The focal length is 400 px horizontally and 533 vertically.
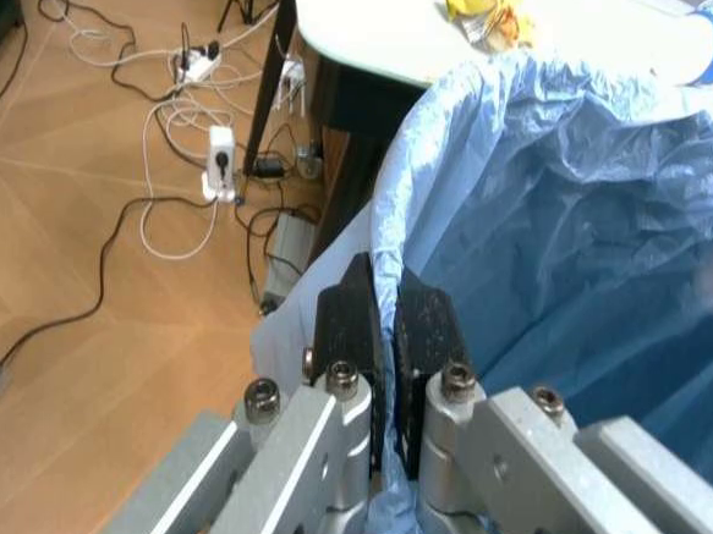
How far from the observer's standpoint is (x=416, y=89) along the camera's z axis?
0.918 feet

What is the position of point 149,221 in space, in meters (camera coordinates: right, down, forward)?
(-0.578, -0.095, 1.086)

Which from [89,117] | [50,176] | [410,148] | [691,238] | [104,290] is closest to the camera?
[410,148]

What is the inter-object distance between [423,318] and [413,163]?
1.56 inches

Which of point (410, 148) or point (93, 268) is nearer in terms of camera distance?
point (410, 148)

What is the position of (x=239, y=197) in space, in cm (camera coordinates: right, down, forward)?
(-37.2, -16.6, 124.7)

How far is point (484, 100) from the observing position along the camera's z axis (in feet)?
0.471

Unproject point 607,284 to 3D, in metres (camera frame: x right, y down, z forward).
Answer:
(0.131, 0.007, 0.209)

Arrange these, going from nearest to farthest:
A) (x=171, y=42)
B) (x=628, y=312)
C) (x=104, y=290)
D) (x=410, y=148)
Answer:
(x=410, y=148), (x=628, y=312), (x=104, y=290), (x=171, y=42)

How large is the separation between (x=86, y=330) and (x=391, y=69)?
899mm

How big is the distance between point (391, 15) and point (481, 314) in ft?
0.615

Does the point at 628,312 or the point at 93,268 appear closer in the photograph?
the point at 628,312

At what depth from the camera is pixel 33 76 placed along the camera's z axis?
4.033 feet

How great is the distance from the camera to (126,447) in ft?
2.541

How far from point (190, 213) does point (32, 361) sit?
484mm

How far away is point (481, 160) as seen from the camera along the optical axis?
0.161 meters

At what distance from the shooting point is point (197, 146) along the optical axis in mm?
1313

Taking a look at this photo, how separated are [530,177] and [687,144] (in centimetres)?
6.2

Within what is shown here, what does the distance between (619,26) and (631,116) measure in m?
0.469

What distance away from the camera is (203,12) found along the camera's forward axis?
5.938ft

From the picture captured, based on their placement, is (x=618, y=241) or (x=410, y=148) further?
(x=618, y=241)

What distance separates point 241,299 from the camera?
3.452ft

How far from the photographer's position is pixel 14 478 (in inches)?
27.04
